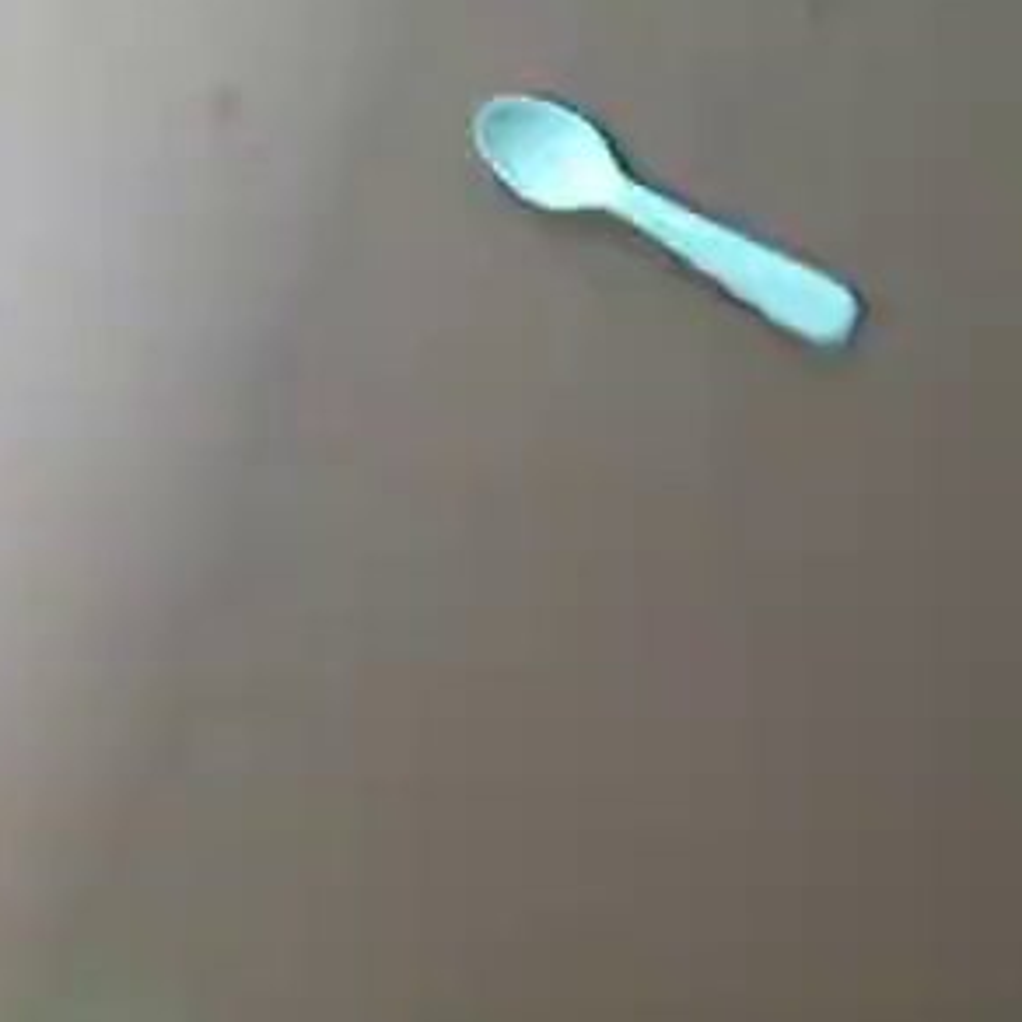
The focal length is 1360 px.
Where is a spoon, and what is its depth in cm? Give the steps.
Location: (544, 148)
Edge pixels: (478, 120), (860, 311)
Size in the image = √((860 - 478)² + (311 - 120)²) = 427 px
True size ≈ 16.0 cm
Distance from the camera = focal length × true size / size in the image = 1360 × 16.0 / 427 = 51.0 cm
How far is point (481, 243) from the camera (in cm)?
50.9
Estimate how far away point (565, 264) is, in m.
0.509
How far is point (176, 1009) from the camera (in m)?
0.631
